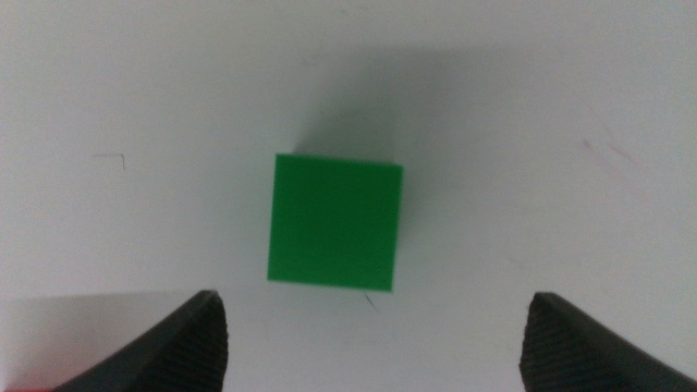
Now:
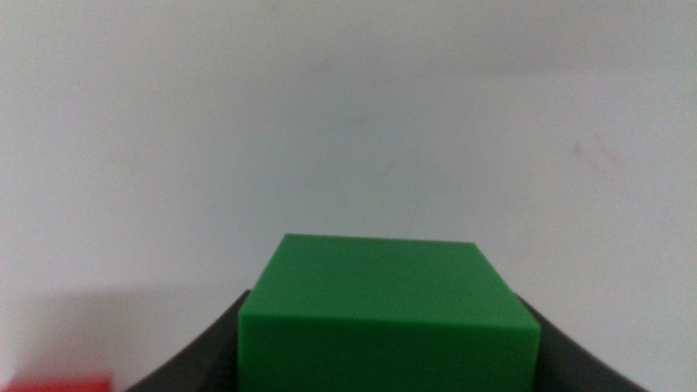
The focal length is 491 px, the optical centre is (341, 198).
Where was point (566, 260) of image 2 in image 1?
[572, 262]
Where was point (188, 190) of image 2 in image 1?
[176, 187]
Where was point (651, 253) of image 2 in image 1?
[664, 255]
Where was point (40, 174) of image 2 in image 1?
[26, 171]
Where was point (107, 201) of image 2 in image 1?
[93, 199]
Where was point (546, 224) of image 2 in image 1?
[551, 224]
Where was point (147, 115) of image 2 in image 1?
[131, 110]
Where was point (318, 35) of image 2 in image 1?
[309, 22]
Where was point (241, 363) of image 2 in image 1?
on the gripper
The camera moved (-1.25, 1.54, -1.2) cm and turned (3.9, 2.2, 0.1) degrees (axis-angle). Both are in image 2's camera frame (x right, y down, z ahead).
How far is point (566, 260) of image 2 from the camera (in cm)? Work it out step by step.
Match in image 1: (572, 262)
Lens distortion: small
Without the rotation = (572, 262) rotated by (-3.9, -2.2, -0.1) degrees = (552, 295)
Shift in y = 295 - 260 = 35 px
Pixels from centre = 295 - 198 = 97 px
Depth = (focal length * move down - pixels from centre * move ahead) / shift = (491 * 1.54 - 97 * (-1.2)) / 35 = (756.14 - (-116.4)) / 35 = 872.54 / 35 = 24.9 cm
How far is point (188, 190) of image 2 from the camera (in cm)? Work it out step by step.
Match in image 1: (176, 187)
Lens distortion: small
Without the rotation = (176, 187) rotated by (-3.9, -2.2, -0.1) degrees = (155, 221)
Shift in x = 155 - 188 = -33 px
Pixels from centre = 155 - 341 = -186 px
Depth = (focal length * move right - pixels from centre * move ahead) / shift = (491 * (-1.25) - (-186) * (-1.2)) / (-33) = (-613.75 - 223.2) / (-33) = -836.95 / (-33) = 25.4 cm
